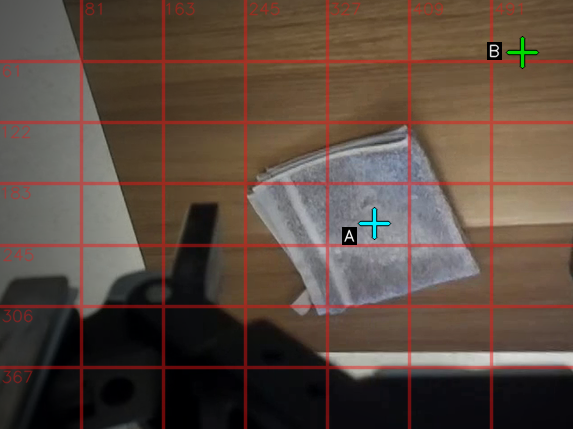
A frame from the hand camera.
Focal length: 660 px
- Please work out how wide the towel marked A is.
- 16.4 centimeters
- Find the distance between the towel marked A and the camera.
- 61.0 centimeters
